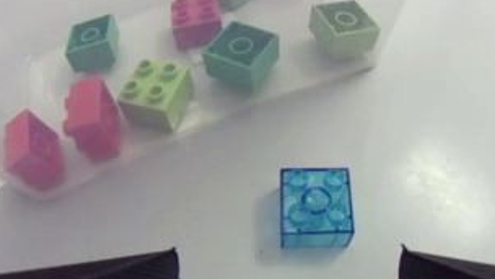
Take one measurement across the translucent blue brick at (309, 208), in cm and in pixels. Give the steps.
Actual size: about 3.0 cm
Edges: (279, 208), (350, 208)
Size in pixels = 350 - 279 = 71 px
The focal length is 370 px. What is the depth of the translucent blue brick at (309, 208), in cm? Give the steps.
Depth = focal length * actual size / size in pixels = 370 * 3.0 / 71 = 15.6 cm
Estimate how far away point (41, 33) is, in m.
0.10
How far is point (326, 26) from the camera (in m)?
0.17
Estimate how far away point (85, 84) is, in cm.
12.6
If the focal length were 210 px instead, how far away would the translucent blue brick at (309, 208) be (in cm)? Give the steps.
Depth = focal length * actual size / size in pixels = 210 * 3.0 / 71 = 8.9 cm
